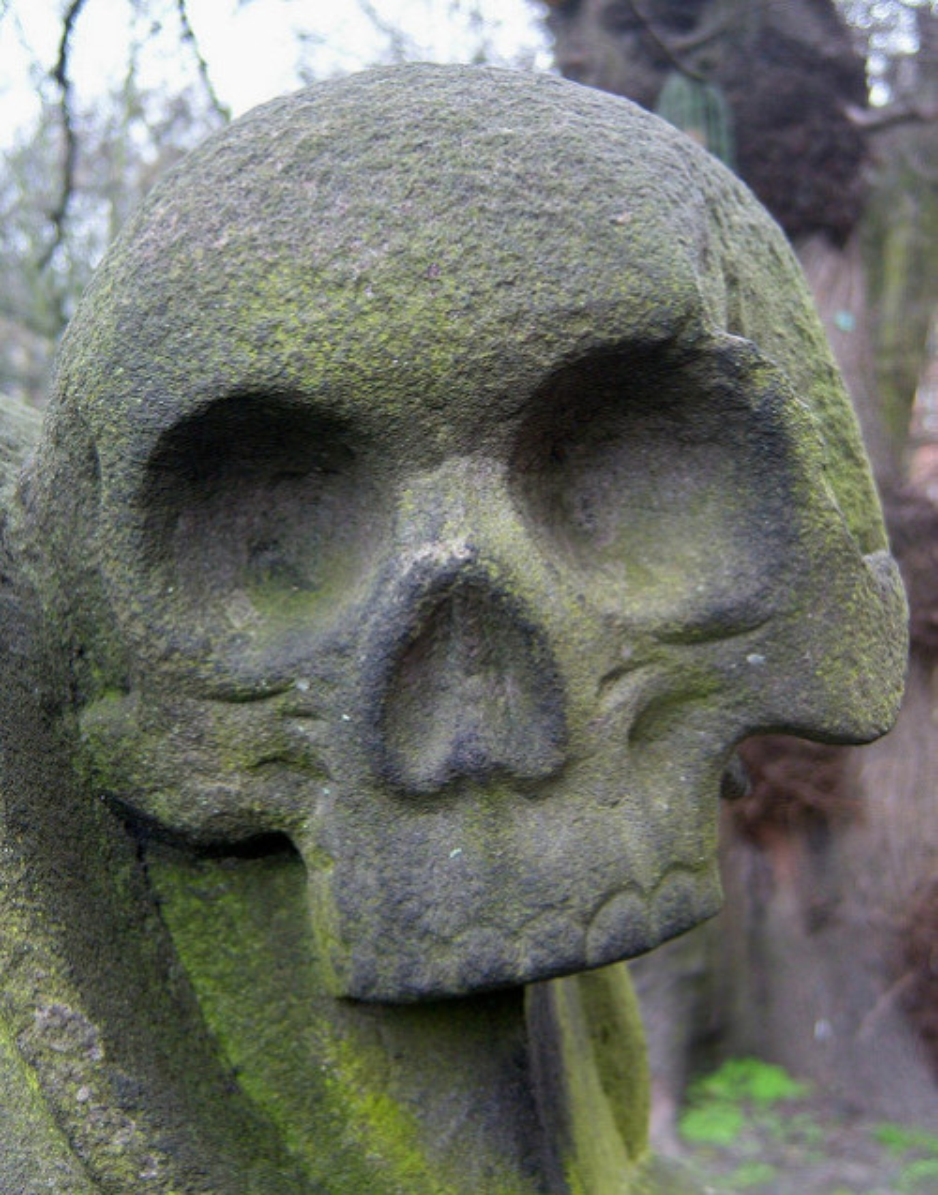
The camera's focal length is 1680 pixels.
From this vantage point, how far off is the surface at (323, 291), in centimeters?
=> about 35.1 centimeters
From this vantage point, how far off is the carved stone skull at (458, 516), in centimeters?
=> about 35.6 centimeters
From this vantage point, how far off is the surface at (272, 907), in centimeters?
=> about 39.5 centimeters
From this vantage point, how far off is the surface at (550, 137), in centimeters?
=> about 36.4 centimeters
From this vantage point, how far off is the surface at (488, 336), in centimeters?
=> about 35.0 centimeters
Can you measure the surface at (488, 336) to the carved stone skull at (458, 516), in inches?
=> about 1.5 inches
